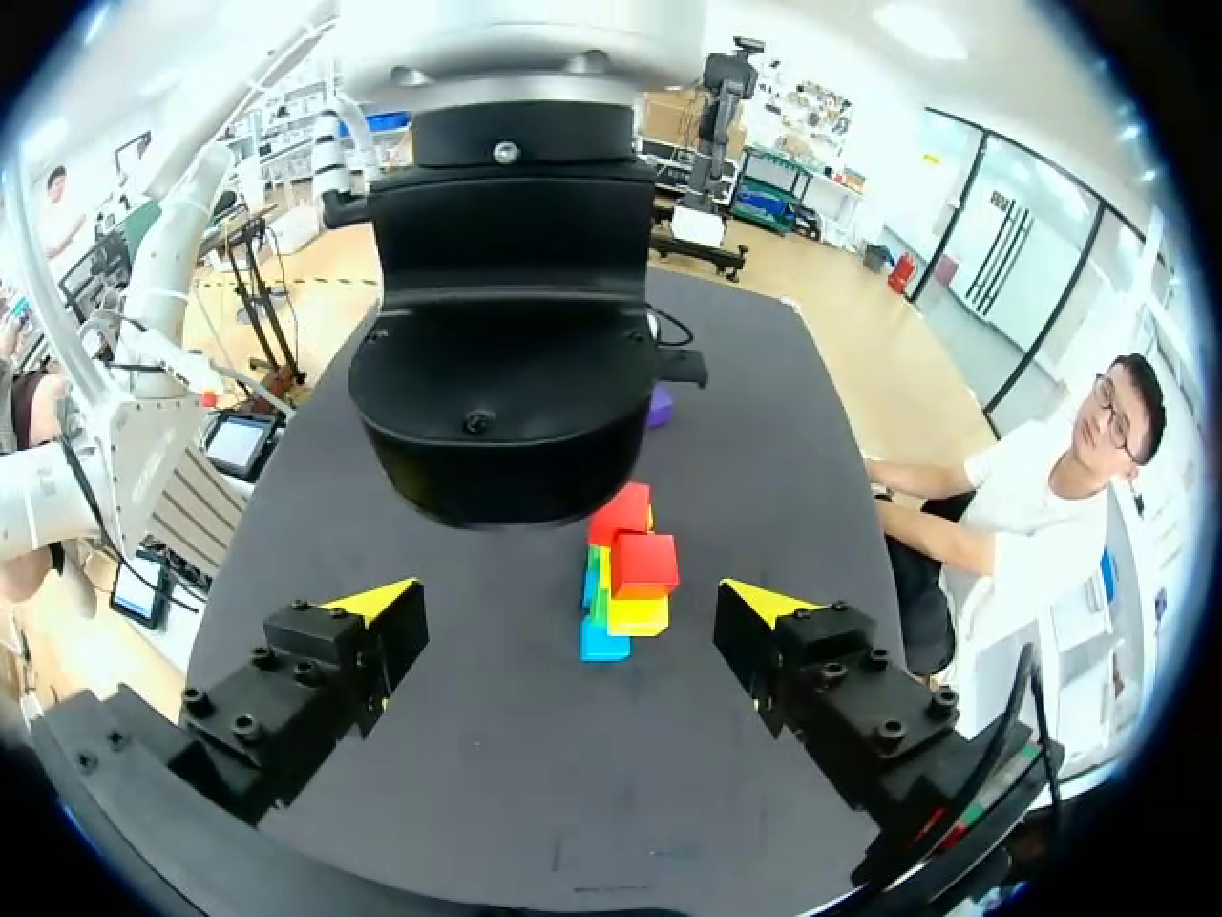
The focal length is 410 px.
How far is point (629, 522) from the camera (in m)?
0.22
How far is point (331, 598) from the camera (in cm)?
26.3
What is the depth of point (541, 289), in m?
0.09
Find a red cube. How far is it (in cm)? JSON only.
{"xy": [642, 558], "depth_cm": 20.3}
